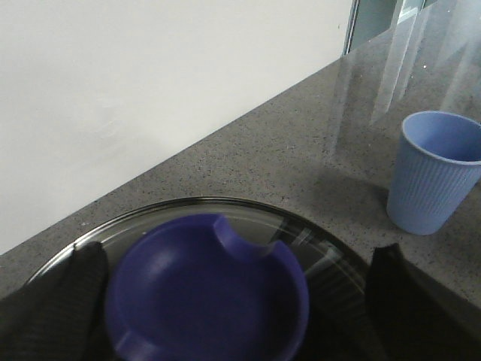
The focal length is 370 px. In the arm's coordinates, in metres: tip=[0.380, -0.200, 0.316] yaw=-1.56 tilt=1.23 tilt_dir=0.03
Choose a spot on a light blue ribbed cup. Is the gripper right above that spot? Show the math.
Light blue ribbed cup: at (438, 161)
Spot straight below the gripper: (240, 291)
Gap right in the picture ≈ 0.166 m
Gap up in the picture ≈ 0.178 m
Picture right, in the arm's axes = (cos(yaw), sin(yaw)) = (cos(-1.56), sin(-1.56)) = (0.011, -1.000)
Picture up, in the arm's axes = (-sin(yaw), cos(yaw)) = (1.000, 0.011)
Move = gap right * picture right + gap up * picture up = 0.166 * (0.011, -1.000) + 0.178 * (1.000, 0.011) = (0.180, -0.164) m
New position = tip + move = (0.380, -0.200) + (0.180, -0.164) = (0.560, -0.364) m
Length of the move = sqrt(0.180^2 + (-0.164)^2) = 0.244 m
Lined up (within 0.02 m)? 0.244 >= 0.02, so no
